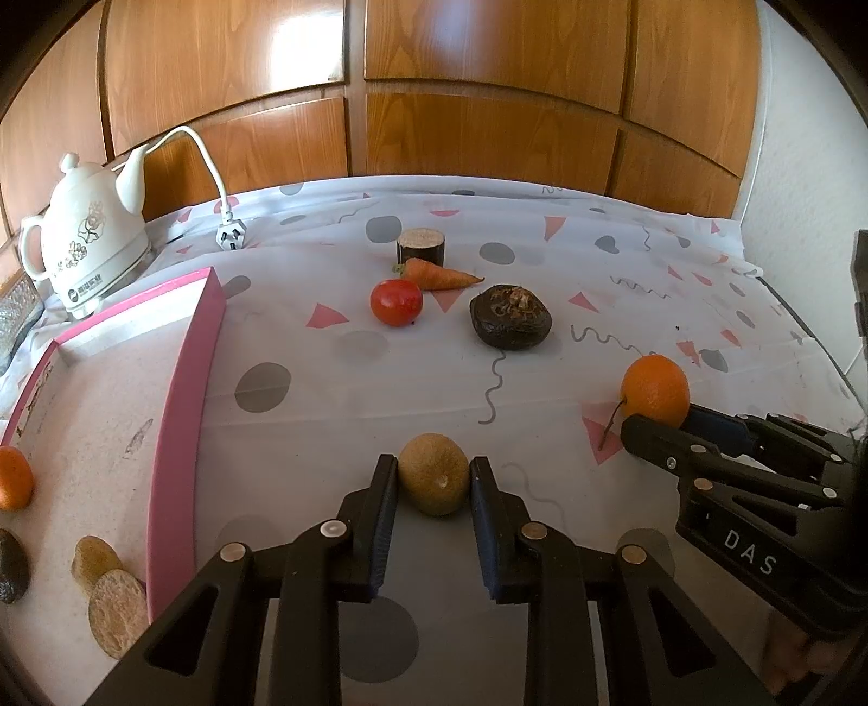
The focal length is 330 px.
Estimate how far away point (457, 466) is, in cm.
11.1
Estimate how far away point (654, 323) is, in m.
0.218
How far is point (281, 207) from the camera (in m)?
0.341
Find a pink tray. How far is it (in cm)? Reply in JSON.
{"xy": [185, 413], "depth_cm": 11.3}
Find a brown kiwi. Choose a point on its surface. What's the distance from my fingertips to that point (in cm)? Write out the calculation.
Where the fingertips would meet: pixel (430, 465), depth ≈ 13.1 cm
Brown kiwi: pixel (434, 481), depth ≈ 10.7 cm
Forward = object depth - fingertip depth = 10.7 - 13.1 = -2.4 cm
Right of the fingertips ≈ 0.1 cm
Down from the fingertips ≈ -0.1 cm
Straight-line distance = sqrt(forward^2 + right^2 + down^2) = sqrt((-2.4)^2 + 0.1^2 + (-0.1)^2) = 2.4 cm
